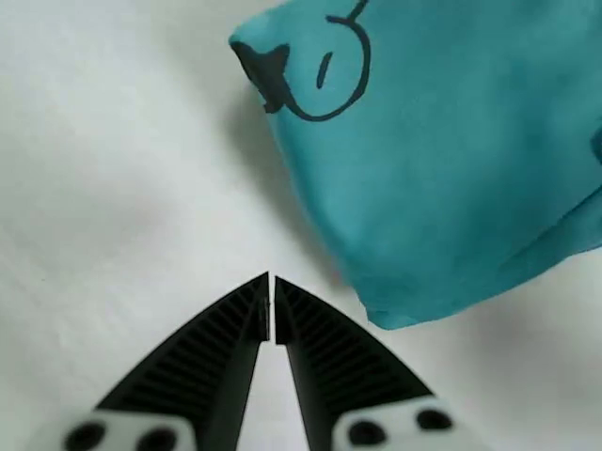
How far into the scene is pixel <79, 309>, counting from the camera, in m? Roughly 0.215 meters.
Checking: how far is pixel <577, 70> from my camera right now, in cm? Roughly 17.2 centimeters.
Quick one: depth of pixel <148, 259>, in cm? Roughly 20.6 centimeters.
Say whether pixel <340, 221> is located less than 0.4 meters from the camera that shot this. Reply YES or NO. YES.
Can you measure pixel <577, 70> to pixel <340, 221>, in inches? Roughly 4.5 inches.
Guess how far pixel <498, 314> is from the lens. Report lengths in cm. Roughly 22.0 centimeters.
